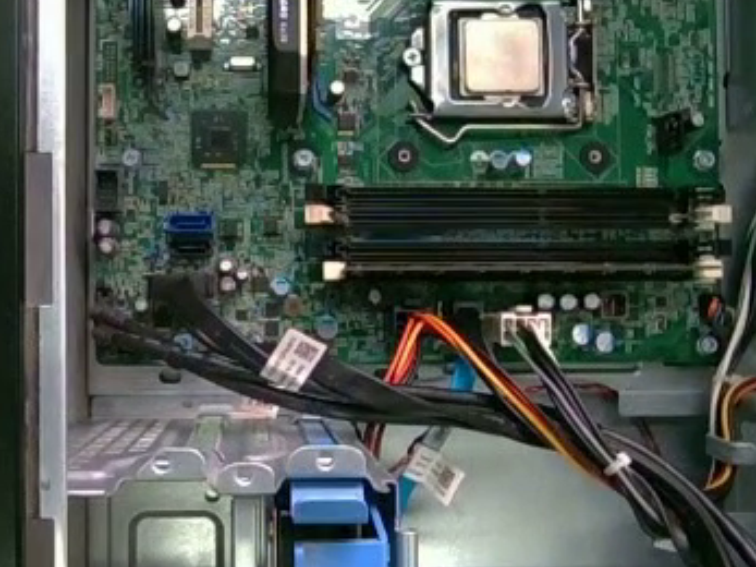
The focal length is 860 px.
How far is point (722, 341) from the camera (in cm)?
33.1
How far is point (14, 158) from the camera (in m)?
0.173
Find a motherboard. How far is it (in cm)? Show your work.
Location: (406, 31)
Opposite edges: (96, 71), (720, 71)
Size in pixels = 720 - 96 = 624 px
Actual size ~ 24.4 cm
Distance = focal length * actual size / size in pixels = 860 * 24.4 / 624 = 33.6 cm
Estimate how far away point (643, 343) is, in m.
0.334
